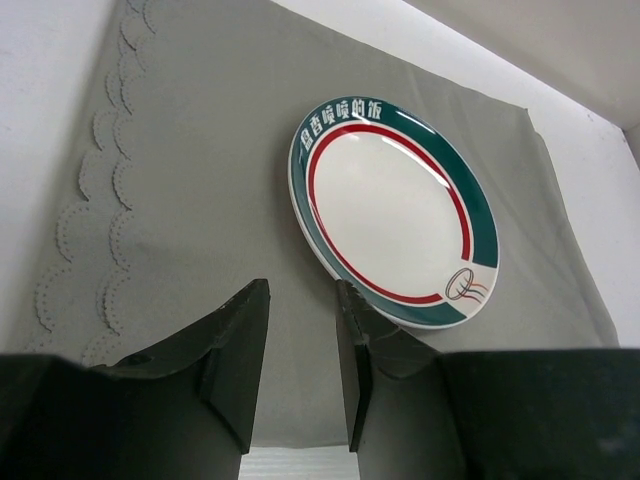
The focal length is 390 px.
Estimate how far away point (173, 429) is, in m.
0.06
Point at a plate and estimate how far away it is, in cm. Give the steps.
Location: (392, 209)
Endpoints: (313, 110), (473, 315)
Size in pixels = sqrt((473 - 313)^2 + (315 - 110)^2) = 260 px
Physical size ≈ 19.7 cm
Depth = focal length * physical size / size in pixels = 390 * 19.7 / 260 = 29.6 cm
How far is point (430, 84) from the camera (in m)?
0.41
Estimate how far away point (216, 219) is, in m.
0.24
